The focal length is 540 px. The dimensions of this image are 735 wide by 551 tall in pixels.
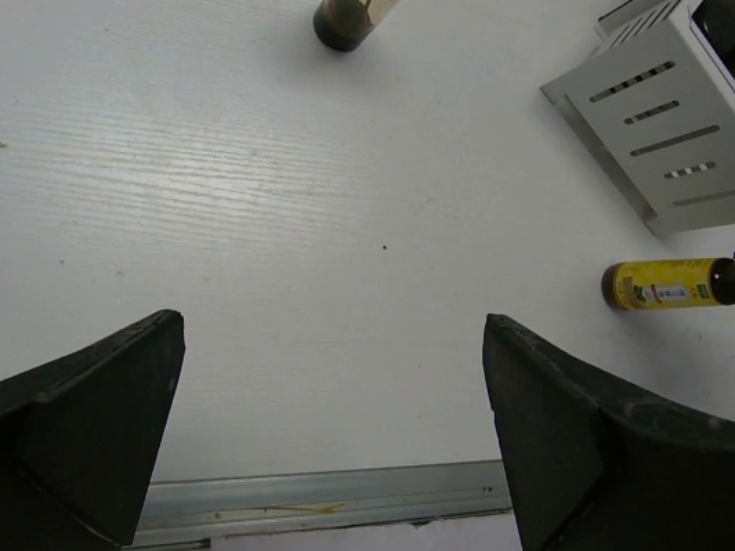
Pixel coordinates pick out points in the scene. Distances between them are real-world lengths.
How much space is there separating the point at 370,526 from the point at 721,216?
38.9cm

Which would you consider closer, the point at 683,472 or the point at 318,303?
the point at 683,472

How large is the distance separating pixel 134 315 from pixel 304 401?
0.429 feet

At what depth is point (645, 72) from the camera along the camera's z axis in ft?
1.398

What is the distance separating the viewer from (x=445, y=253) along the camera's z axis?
0.443 metres

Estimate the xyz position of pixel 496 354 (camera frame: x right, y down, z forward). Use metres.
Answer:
(0.032, 0.020, 0.137)

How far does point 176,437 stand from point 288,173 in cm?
19.7

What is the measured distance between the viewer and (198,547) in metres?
0.354

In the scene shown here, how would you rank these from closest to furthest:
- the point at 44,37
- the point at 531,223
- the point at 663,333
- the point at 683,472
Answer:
the point at 683,472, the point at 44,37, the point at 531,223, the point at 663,333

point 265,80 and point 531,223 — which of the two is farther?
point 531,223

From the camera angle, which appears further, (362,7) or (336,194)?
(336,194)

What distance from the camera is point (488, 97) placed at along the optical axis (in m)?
0.469

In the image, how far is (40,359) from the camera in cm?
32.4

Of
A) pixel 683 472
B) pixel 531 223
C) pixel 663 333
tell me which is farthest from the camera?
pixel 663 333

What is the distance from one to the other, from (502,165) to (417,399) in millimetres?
212

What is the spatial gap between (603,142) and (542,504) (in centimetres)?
47.7

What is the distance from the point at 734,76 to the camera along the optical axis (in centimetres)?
42.8

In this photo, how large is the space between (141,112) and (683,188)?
1.457 ft

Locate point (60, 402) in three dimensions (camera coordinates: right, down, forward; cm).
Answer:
(-5.0, 2.1, 8.6)

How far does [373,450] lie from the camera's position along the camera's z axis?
1.340 feet

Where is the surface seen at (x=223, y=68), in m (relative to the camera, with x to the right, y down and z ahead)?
(-0.103, -0.148, 0.378)

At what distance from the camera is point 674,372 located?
53.9cm

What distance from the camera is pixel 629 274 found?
0.485 m
